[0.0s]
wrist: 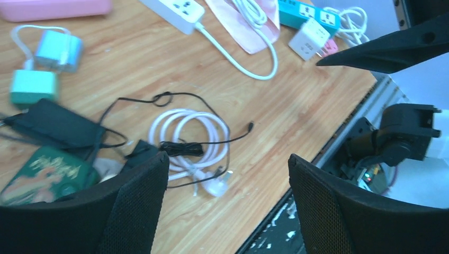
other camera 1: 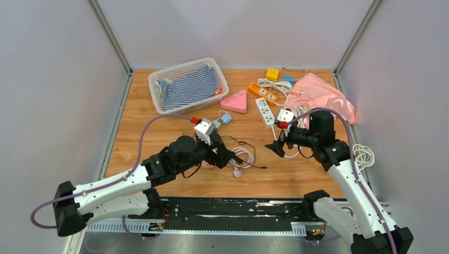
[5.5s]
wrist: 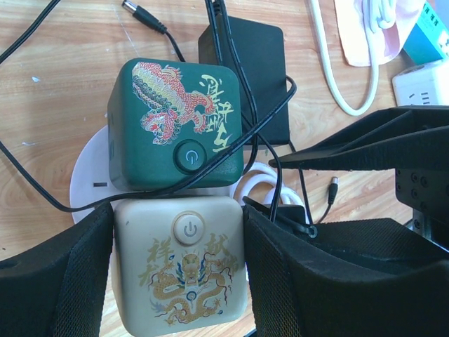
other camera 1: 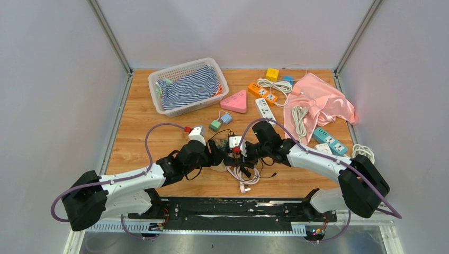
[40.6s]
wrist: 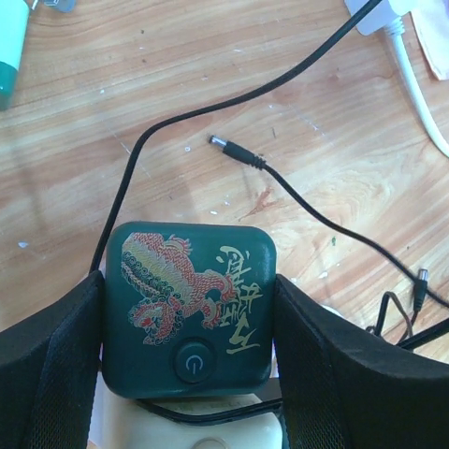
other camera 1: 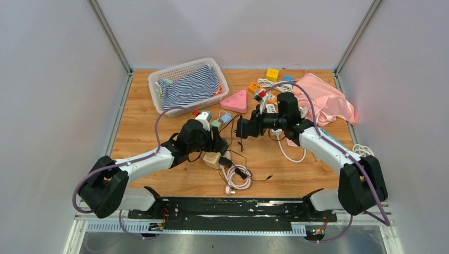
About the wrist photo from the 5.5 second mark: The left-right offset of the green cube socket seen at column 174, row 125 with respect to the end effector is 0.003 metres to the left.
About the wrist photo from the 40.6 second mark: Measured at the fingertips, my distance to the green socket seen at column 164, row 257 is 0.028 metres.
